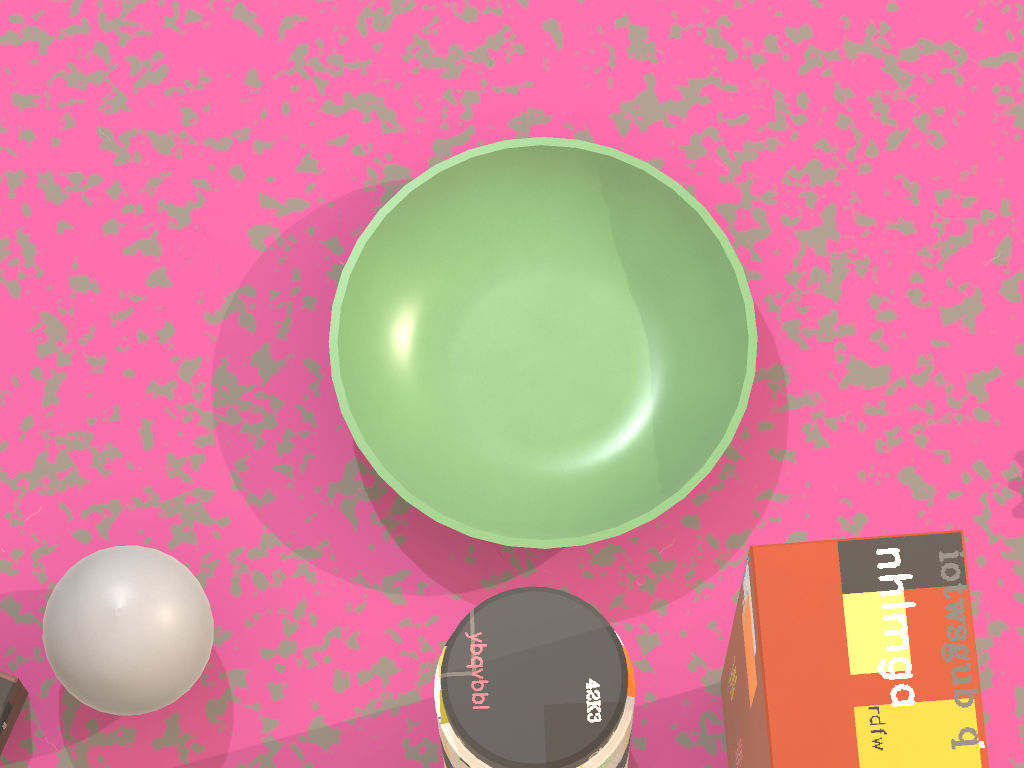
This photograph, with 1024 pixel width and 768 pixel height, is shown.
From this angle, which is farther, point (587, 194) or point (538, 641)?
point (587, 194)

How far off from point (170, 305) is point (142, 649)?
0.143 meters

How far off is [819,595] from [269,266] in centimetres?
31.4

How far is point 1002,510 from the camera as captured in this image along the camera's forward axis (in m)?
1.338

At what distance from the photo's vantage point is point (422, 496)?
1315 millimetres

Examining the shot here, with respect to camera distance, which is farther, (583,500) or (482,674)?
(583,500)

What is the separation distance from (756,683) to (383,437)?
0.228m

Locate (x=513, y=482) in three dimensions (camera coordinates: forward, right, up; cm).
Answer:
(133.5, 0.1, -3.4)

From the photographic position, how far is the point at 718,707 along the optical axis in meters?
1.321

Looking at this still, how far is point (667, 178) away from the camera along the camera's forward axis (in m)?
1.340

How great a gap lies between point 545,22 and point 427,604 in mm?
215

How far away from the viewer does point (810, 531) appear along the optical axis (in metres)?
1.337

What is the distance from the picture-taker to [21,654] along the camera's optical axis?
1.328m

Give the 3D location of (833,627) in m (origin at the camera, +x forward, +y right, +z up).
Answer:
(1.120, 0.092, -0.070)

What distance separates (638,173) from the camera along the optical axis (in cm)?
134.3

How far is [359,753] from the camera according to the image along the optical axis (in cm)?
131.8
